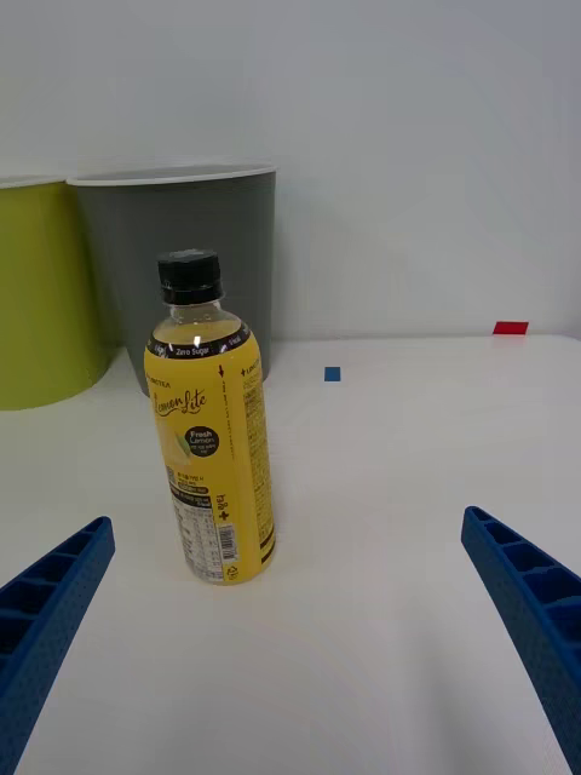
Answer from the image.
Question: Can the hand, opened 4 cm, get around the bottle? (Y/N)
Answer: N.

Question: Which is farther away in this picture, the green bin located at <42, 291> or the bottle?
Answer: The green bin, it's more distant.

